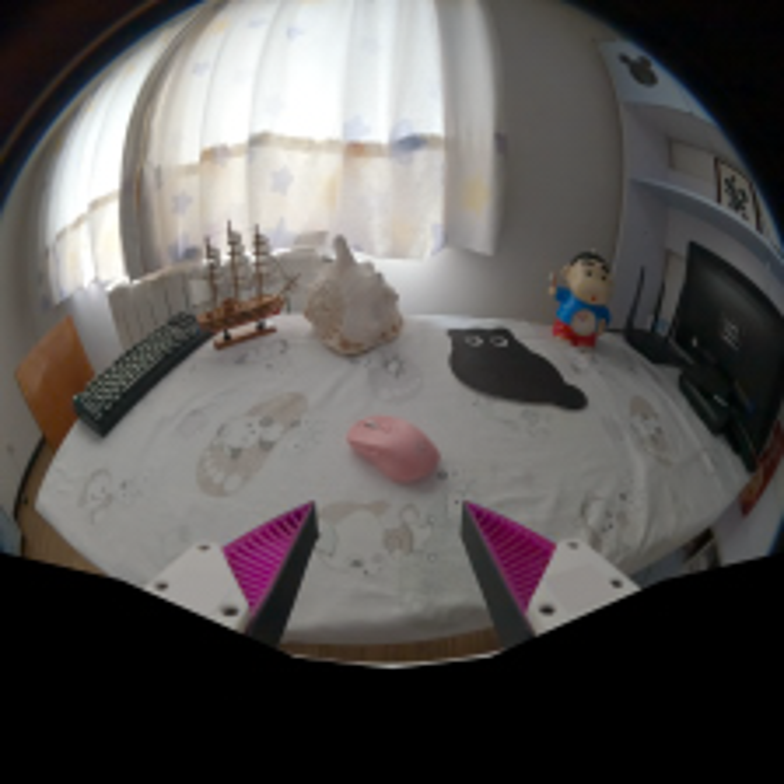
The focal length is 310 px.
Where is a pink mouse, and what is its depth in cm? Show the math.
Pixel: (397, 449)
Edges: (362, 420), (428, 473)
Apparent size = √((428 - 362)² + (473 - 420)²) = 85 px
Actual size ≈ 9.6 cm
Distance = focal length × actual size / apparent size = 310 × 9.6 / 85 = 35.0 cm
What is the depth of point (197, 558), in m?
0.081
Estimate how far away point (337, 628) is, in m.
0.191
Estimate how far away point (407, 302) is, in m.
0.897
